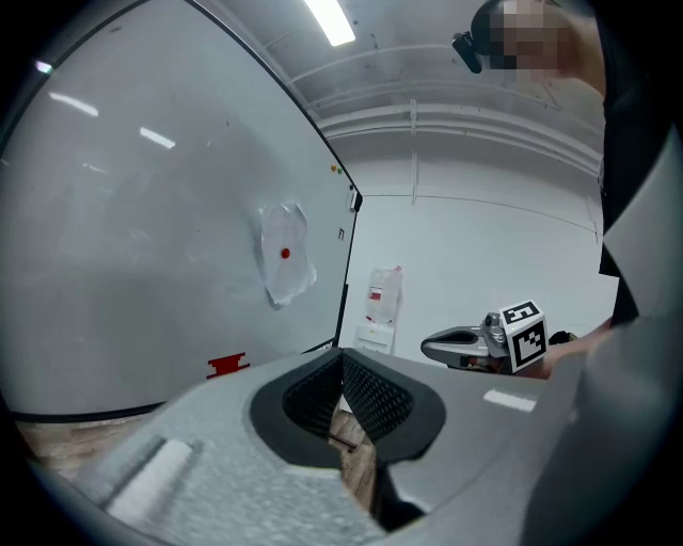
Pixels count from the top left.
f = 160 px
farther item, the point at (396, 153) vs the point at (369, 378) ... The point at (396, 153).
the point at (383, 395) camera depth ... 6.3 cm.
the point at (374, 241) z distance from camera ... 167.0 cm.
camera depth of the point at (451, 262) ... 135.7 cm.
the point at (300, 331) depth from viewpoint ... 59.5 cm.
the point at (318, 206) z distance from camera ... 60.7 cm.
